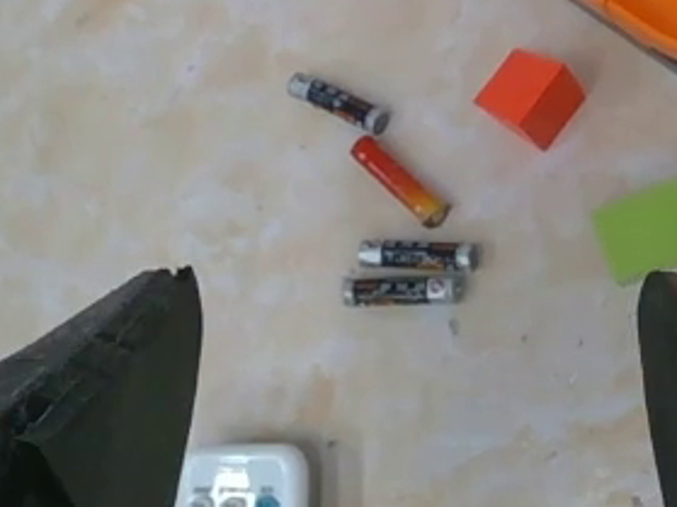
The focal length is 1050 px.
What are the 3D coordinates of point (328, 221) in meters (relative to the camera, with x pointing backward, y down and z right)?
(-0.396, -0.012, -0.003)

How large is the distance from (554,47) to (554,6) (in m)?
0.02

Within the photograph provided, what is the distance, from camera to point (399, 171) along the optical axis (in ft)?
1.24

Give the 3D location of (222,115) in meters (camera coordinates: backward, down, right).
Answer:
(-0.425, -0.056, -0.046)

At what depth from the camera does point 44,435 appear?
0.10 m

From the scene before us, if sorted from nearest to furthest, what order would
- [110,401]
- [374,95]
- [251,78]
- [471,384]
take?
[110,401], [471,384], [374,95], [251,78]

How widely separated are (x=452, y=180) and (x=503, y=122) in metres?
0.03

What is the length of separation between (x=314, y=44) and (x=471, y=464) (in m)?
0.17

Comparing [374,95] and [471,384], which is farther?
[374,95]

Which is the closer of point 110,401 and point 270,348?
point 110,401

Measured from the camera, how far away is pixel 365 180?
1.288ft

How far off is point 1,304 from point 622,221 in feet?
0.86

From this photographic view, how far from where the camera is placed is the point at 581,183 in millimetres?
356

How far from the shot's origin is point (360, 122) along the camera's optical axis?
390 mm

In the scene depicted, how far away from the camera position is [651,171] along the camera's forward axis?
34.6 cm

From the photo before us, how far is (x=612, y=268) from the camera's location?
0.33 m

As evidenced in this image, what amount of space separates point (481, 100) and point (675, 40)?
0.249 feet

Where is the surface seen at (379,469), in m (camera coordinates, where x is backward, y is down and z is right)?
(-0.371, 0.073, 0.015)

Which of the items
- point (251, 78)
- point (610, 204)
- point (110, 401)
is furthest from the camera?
point (251, 78)

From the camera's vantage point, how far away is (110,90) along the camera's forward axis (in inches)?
17.84

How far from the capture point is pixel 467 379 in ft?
1.19

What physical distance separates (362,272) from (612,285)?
9.2cm

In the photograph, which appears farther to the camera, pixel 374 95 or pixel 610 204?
pixel 374 95
